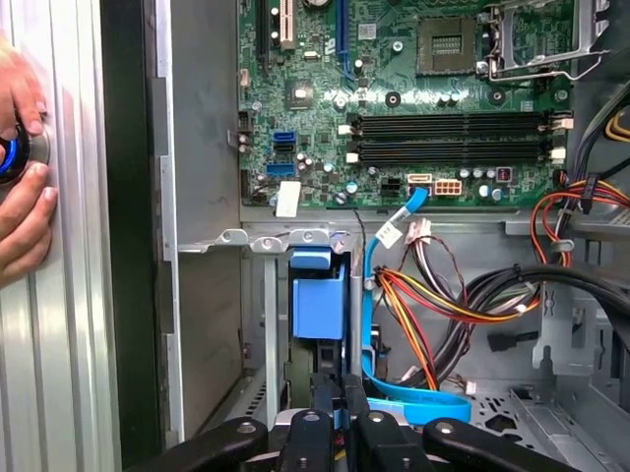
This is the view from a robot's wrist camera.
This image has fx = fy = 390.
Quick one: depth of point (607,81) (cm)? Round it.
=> It's 28 cm away.
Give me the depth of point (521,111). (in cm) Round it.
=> Estimated at 28 cm.
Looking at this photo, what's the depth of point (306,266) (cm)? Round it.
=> It's roughly 16 cm from the lens.
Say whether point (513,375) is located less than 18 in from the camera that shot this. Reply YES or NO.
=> YES
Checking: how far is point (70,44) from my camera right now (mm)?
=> Around 342 mm.
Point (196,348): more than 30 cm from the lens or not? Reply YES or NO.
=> NO
